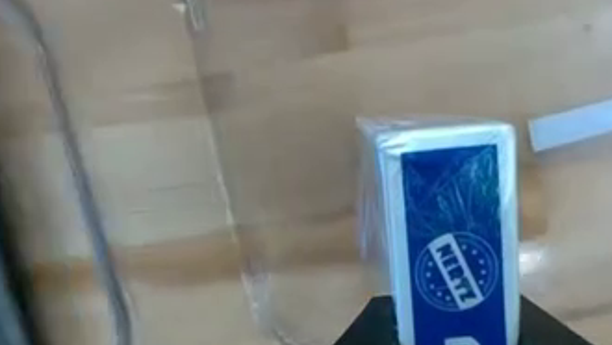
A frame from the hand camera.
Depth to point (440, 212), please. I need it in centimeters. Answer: 7.9 cm
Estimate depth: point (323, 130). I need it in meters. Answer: 0.170 m
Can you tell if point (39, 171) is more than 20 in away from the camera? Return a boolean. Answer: False
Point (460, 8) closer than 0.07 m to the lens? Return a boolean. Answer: False
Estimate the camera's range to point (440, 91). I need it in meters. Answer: 0.167 m
